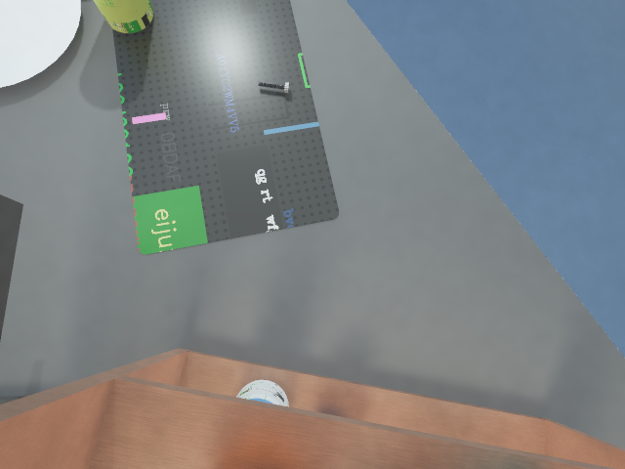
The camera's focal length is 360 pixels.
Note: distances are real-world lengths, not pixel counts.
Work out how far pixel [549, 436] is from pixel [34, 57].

approx. 0.796 meters

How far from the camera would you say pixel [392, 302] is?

approx. 0.458 meters

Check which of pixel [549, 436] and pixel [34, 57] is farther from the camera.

pixel [34, 57]

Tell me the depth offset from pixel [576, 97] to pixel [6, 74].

approx. -0.902 meters

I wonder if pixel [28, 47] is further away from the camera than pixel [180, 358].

yes

